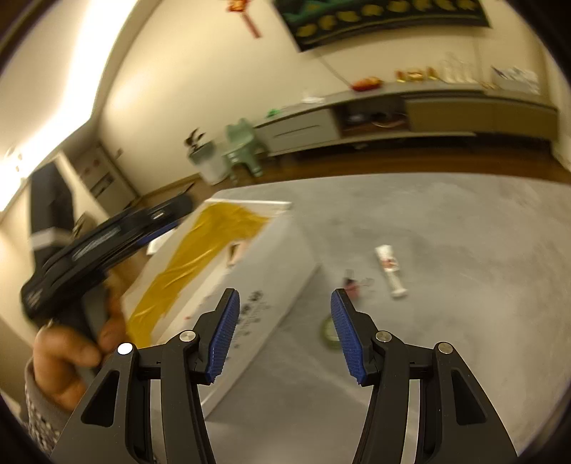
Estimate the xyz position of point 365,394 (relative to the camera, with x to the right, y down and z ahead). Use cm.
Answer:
(8.7, 16.4, 17.3)

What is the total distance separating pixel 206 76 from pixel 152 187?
3.05 meters

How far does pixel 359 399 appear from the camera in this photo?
0.17 m

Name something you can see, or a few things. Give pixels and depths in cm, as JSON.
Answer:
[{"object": "white tube", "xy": [388, 270], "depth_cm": 25.9}, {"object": "tape roll", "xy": [326, 333], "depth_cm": 24.2}]

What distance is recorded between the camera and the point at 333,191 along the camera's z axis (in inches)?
17.90

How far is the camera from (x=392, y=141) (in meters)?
1.30

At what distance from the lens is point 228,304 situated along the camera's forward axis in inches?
4.01

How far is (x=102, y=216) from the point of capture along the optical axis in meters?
3.19

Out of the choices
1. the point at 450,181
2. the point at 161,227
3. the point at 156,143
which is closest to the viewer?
the point at 161,227

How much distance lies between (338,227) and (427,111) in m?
1.12

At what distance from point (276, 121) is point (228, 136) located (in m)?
0.70

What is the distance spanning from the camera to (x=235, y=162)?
1885 millimetres

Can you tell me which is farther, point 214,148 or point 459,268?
point 214,148

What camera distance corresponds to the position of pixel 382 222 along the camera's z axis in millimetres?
333

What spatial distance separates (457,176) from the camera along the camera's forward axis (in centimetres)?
31.4

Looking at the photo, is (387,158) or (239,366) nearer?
(239,366)

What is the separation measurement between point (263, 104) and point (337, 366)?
2010mm

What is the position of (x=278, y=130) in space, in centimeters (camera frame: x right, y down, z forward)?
(-2.5, -78.8, 150.9)
